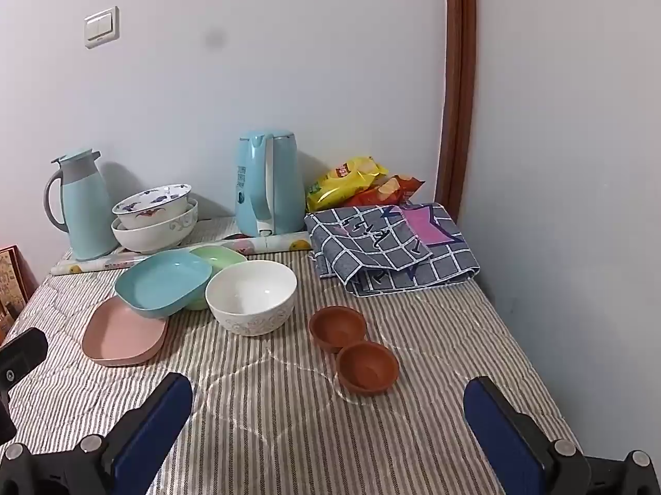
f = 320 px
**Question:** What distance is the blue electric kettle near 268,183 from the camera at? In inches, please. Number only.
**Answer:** 21.6

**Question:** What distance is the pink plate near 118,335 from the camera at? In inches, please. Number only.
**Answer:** 16.0

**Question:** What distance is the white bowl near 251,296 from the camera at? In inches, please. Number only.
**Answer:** 18.2

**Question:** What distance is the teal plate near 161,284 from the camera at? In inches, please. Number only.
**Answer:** 18.1

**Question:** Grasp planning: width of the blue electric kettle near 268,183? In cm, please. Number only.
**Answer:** 12.7

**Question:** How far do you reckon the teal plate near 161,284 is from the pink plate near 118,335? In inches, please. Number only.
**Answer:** 4.3

